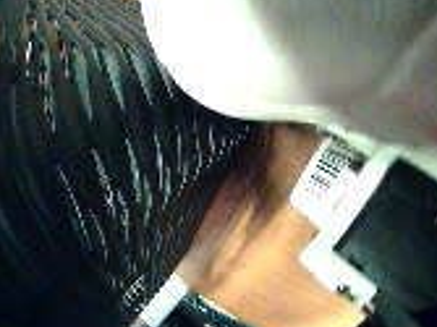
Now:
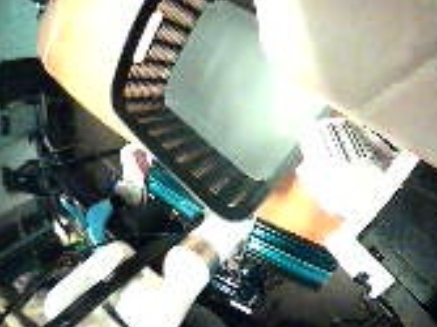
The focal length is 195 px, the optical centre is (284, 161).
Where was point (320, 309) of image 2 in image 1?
hidden
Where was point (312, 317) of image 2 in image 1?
hidden
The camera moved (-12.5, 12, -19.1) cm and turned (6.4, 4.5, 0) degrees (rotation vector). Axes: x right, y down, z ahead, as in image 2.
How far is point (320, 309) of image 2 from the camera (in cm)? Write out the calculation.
In image 1: hidden, so can't triangulate
Depth by eye ≈ 140.7 cm
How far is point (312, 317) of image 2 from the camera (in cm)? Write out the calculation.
In image 1: hidden, so can't triangulate
Depth by eye ≈ 145.8 cm
